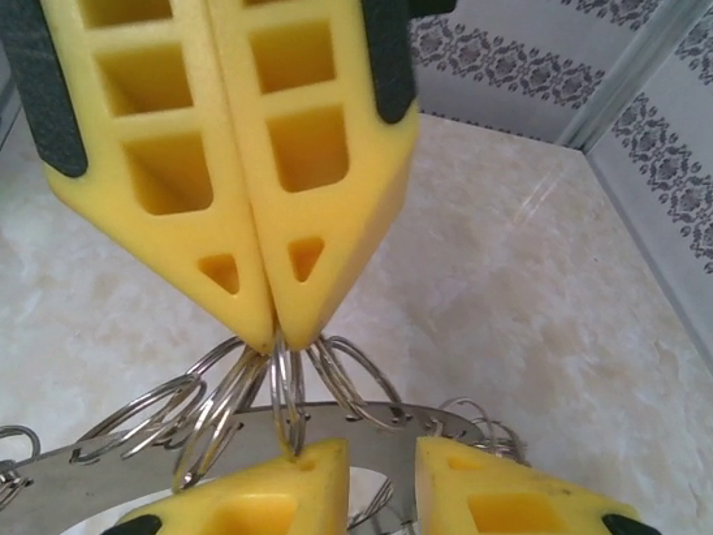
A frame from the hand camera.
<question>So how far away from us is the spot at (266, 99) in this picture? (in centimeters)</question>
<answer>6.8</answer>
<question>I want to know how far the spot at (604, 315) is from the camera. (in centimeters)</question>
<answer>54.5</answer>
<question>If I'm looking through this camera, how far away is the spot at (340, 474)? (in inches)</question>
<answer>3.2</answer>
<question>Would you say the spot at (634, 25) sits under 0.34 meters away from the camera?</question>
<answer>no</answer>
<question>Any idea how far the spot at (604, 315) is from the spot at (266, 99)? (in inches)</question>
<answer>22.0</answer>
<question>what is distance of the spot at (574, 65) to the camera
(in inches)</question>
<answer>28.8</answer>
